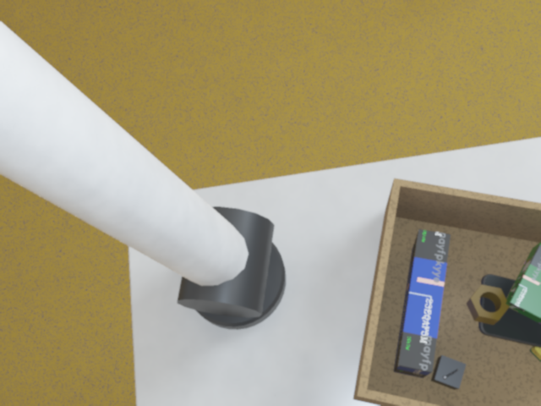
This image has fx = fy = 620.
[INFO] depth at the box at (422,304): 72.5 cm
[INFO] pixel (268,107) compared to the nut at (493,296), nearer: the nut at (493,296)
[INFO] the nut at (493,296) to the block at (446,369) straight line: 11.0 cm
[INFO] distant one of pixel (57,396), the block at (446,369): pixel (57,396)
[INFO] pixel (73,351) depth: 158.4 cm
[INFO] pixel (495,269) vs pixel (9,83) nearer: pixel (9,83)
